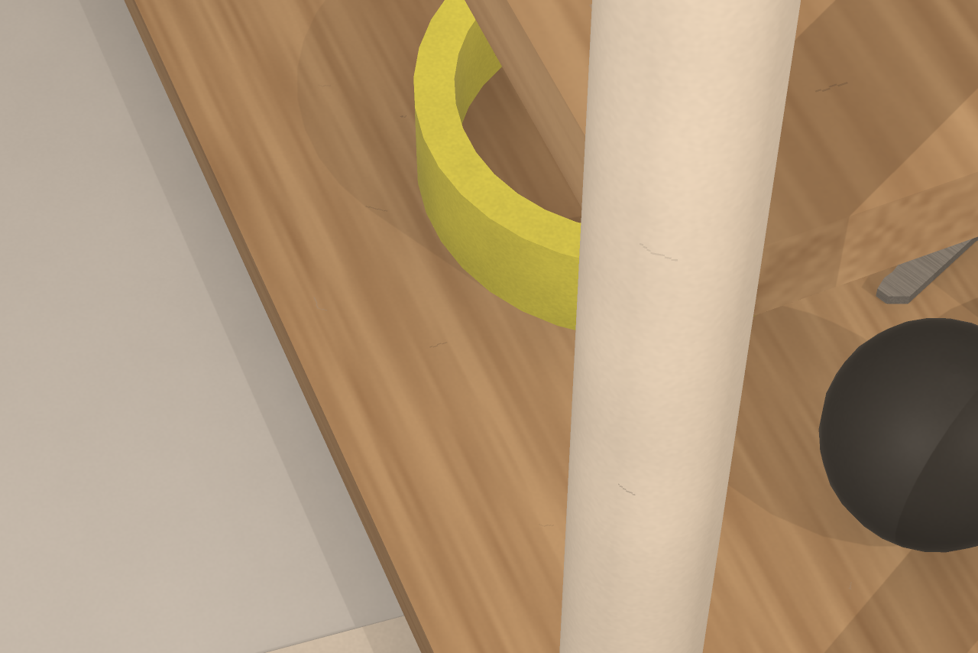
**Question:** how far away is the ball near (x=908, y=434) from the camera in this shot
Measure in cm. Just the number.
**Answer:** 43.3

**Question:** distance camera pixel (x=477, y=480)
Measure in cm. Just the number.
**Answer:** 47.2

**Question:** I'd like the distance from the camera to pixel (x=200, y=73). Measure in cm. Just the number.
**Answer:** 53.1

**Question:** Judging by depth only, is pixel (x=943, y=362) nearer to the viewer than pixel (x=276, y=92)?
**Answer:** Yes

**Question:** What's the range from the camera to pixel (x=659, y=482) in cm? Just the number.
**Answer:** 26.0

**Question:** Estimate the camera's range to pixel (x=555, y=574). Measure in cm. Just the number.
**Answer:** 46.0

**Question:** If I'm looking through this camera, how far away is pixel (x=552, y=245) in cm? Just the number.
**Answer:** 47.4

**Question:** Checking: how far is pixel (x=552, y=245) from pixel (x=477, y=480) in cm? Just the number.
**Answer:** 4.7

